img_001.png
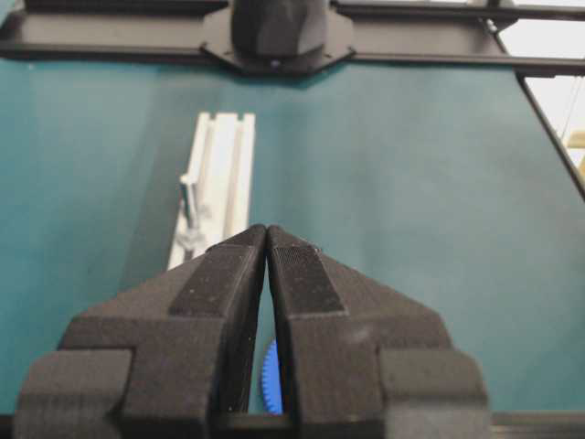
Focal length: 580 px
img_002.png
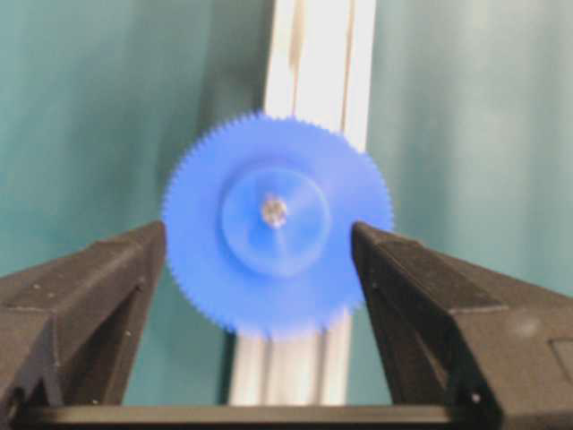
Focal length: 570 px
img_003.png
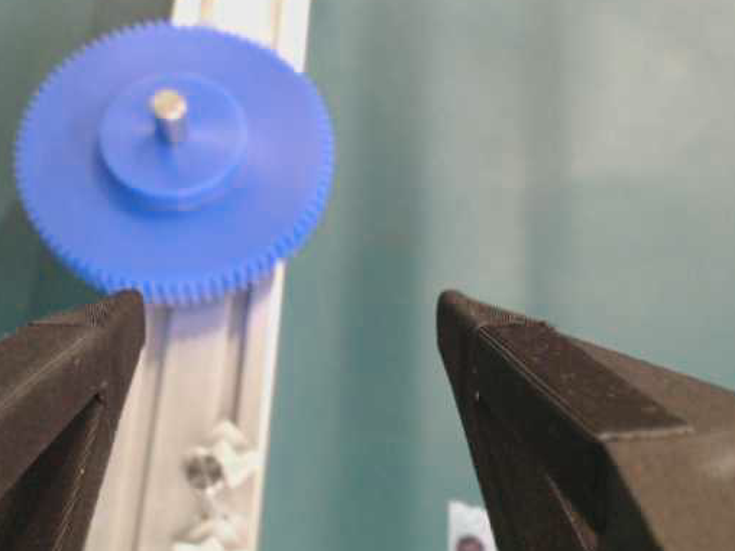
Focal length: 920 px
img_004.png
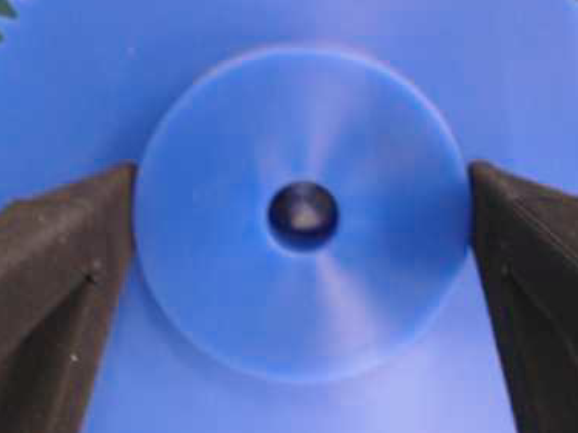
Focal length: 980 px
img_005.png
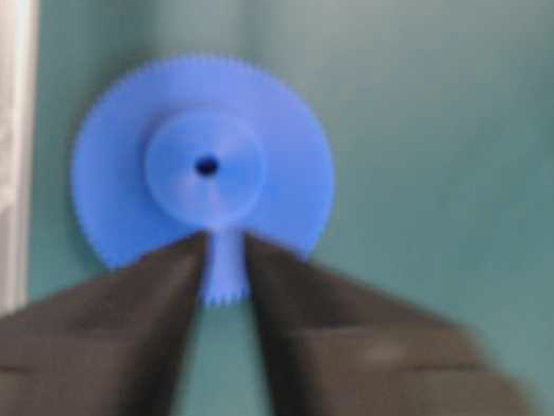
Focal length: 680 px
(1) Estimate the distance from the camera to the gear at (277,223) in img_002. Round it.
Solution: Close to 11 inches.
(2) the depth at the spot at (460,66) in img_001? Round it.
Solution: The depth is 28 inches.
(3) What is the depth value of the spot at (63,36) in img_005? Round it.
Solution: The spot at (63,36) in img_005 sits about 13 inches away.
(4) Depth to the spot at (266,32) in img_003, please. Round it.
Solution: Maybe 17 inches.
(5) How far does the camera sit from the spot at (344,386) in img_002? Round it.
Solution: About 13 inches from the camera.
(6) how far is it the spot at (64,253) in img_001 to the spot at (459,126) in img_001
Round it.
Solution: 16 inches
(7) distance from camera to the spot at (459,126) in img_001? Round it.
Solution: Roughly 24 inches.
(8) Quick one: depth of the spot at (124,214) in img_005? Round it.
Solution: Close to 12 inches.
